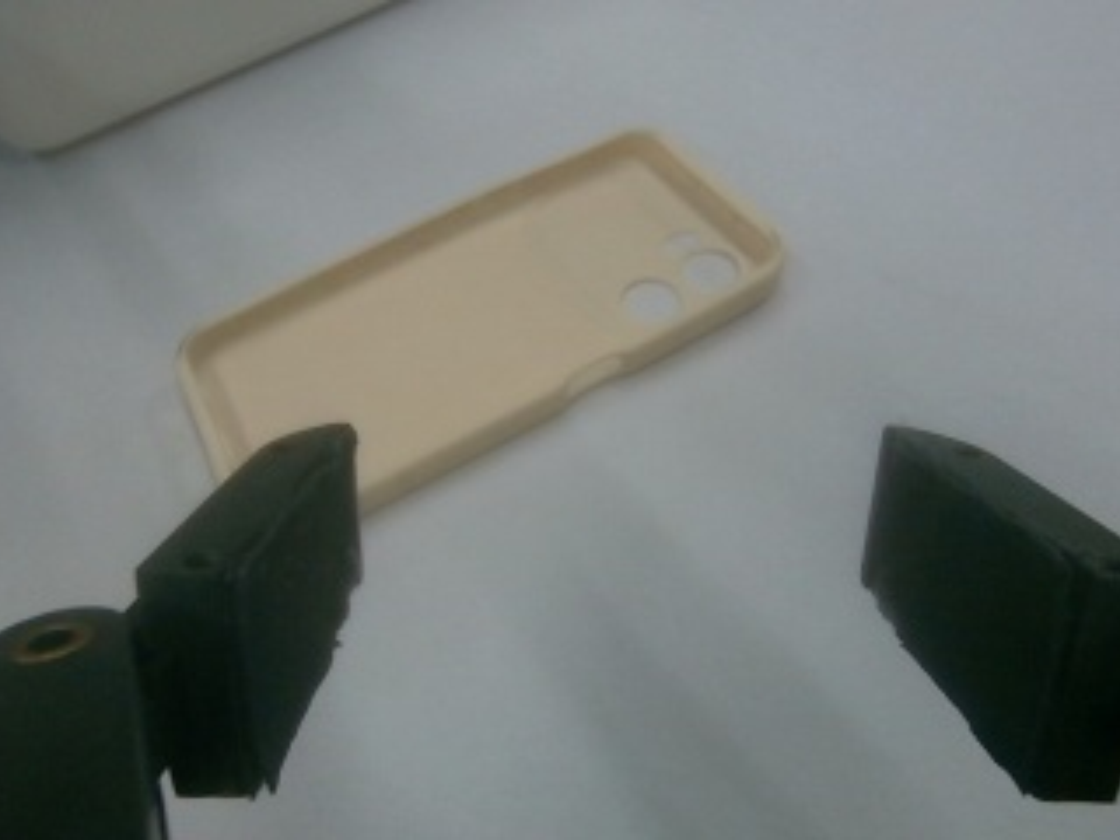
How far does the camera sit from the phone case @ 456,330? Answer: about 22.3 centimetres
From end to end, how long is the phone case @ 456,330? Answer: about 17.2 centimetres
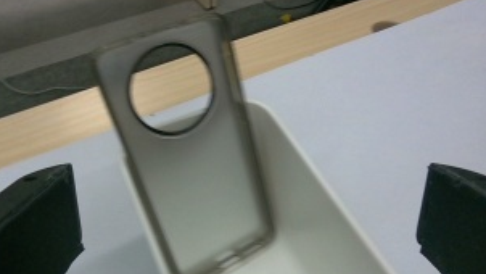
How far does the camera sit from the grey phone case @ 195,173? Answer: about 22.2 centimetres
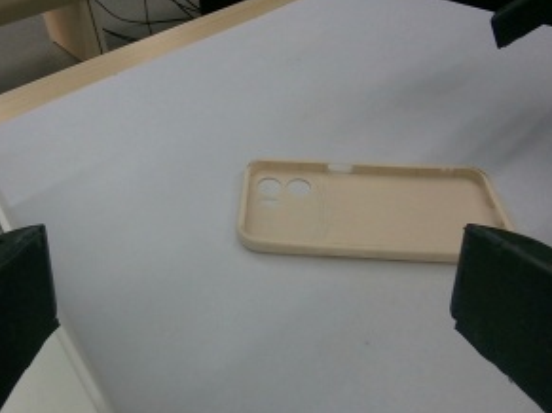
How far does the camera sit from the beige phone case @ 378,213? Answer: about 28.0 centimetres
